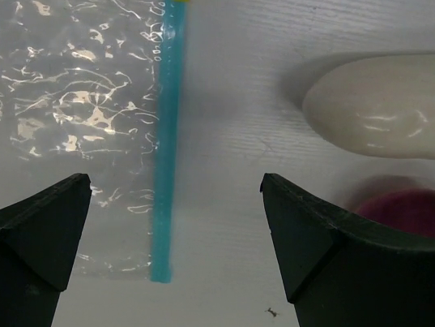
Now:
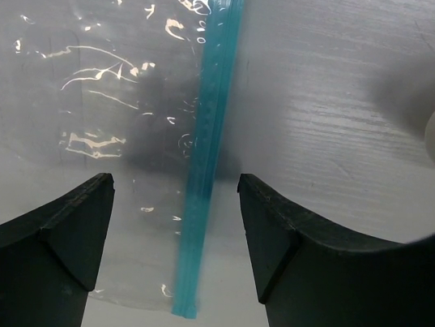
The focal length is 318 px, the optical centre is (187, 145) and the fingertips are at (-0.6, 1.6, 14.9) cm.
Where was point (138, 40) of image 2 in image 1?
[113, 61]
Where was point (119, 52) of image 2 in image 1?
[100, 70]
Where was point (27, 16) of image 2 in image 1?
[33, 47]
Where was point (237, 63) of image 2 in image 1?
[183, 72]
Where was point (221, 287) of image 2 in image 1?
[189, 251]
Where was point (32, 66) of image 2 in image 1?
[36, 84]
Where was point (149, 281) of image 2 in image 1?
[128, 254]
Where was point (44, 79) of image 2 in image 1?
[45, 92]
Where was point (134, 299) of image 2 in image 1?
[116, 273]
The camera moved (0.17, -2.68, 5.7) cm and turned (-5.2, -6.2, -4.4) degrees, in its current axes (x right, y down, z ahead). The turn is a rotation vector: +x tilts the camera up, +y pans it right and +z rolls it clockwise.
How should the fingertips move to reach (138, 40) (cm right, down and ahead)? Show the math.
In image 1: (113, 61)
Lens distortion: small
Without the rotation = (113, 61) rotated by (5.2, 6.2, 4.4) degrees = (155, 27)
Shift in x = 155 − 138 = 17 px
Pixels from centre = 155 − 187 = -32 px
Depth = (focal length × move right − pixels from centre × move ahead) ÷ shift = (318 × 0.17 − (-32) × 5.7) ÷ 17 = (54.06 − (-182.4)) ÷ 17 = 236.46 ÷ 17 = 13.9 cm
Right of the camera = (x − centre x) × depth ÷ focal length = (138 − 187) × 13.9 ÷ 318 = -2.1 cm
Down from the camera = (y − centre y) × depth ÷ focal length = (40 − 145) × 13.9 ÷ 318 = -4.6 cm
Offset = (right, down, depth) − fingertips = (-2.1, -4.6, 13.9) − (-0.6, 1.6, 14.9) = (-1.5, -6.2, -1.0) cm
Between the fingers? no
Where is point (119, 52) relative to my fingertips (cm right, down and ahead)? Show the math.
In image 1: (100, 70)
Lens distortion: small
Without the rotation = (100, 70) rotated by (5.2, 6.2, 4.4) degrees = (141, 36)
Shift in x = 141 − 119 = 22 px
Pixels from centre = 141 − 187 = -46 px
Depth = (focal length × move right − pixels from centre × move ahead) ÷ shift = (318 × 0.17 − (-46) × 5.7) ÷ 22 = (54.06 − (-262.2)) ÷ 22 = 316.26 ÷ 22 = 14.4 cm
Right of the camera = (x − centre x) × depth ÷ focal length = (119 − 187) × 14.4 ÷ 318 = -3.1 cm
Down from the camera = (y − centre y) × depth ÷ focal length = (52 − 145) × 14.4 ÷ 318 = -4.2 cm
Offset = (right, down, depth) − fingertips = (-3.1, -4.2, 14.4) − (-0.6, 1.6, 14.9) = (-2.5, -5.8, -0.5) cm
Between the fingers? no
